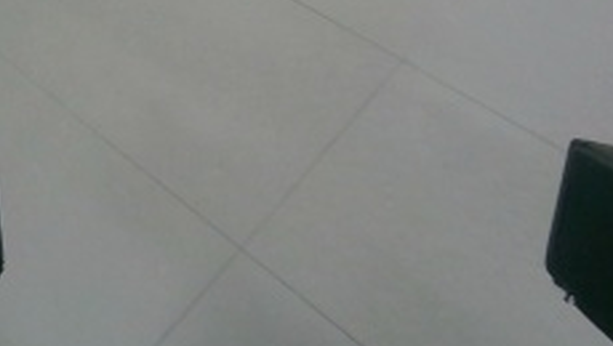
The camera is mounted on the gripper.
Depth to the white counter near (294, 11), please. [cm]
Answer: 22.9 cm.
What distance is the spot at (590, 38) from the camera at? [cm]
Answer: 22.6 cm.
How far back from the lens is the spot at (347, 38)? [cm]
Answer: 22.3 cm.
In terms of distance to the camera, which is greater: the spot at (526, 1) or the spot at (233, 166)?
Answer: The spot at (526, 1).
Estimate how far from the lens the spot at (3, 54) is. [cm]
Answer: 21.7 cm.
